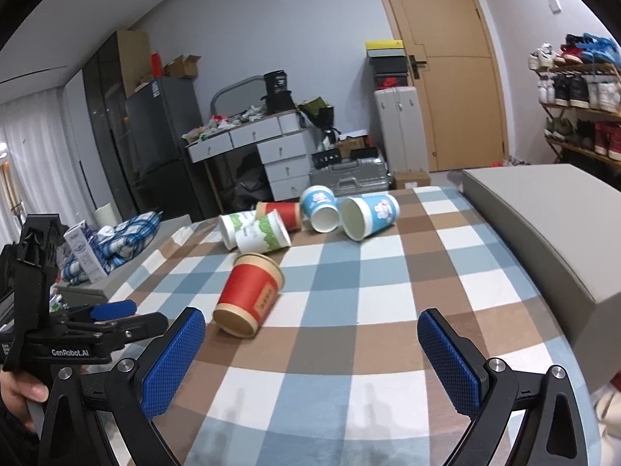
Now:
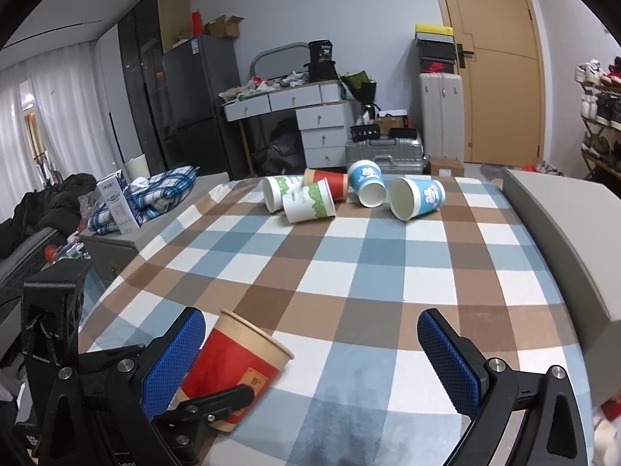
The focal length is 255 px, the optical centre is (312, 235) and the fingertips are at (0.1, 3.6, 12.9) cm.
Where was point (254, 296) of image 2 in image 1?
[210, 334]
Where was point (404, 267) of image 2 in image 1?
[359, 288]
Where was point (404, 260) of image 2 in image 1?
[359, 280]
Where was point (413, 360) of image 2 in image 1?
[369, 384]
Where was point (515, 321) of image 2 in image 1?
[485, 326]
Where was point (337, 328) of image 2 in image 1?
[289, 359]
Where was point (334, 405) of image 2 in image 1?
[289, 436]
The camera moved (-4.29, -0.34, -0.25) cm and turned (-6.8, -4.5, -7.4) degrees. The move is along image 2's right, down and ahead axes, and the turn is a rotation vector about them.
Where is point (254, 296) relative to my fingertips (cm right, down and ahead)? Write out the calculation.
Match in image 1: (210, 334)
Lens distortion: too large to triangulate
Depth ≈ 30.8 cm
Right of the camera ≈ -7.3 cm
Down from the camera ≈ 7.6 cm
From the fingertips = (right, down, depth) − fingertips = (-7.3, 7.6, 30.8) − (0.1, 3.6, 12.9) = (-7.4, 4.0, 17.9) cm
Would closing now pinch that exact spot? no
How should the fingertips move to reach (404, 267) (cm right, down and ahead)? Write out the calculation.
Match in image 1: (359, 288)
Lens distortion: too large to triangulate
Depth ≈ 31.1 cm
Right of the camera ≈ 11.8 cm
Down from the camera ≈ 4.1 cm
From the fingertips = (right, down, depth) − fingertips = (11.8, 4.1, 31.1) − (0.1, 3.6, 12.9) = (11.7, 0.5, 18.2) cm
Would closing now pinch that exact spot? no
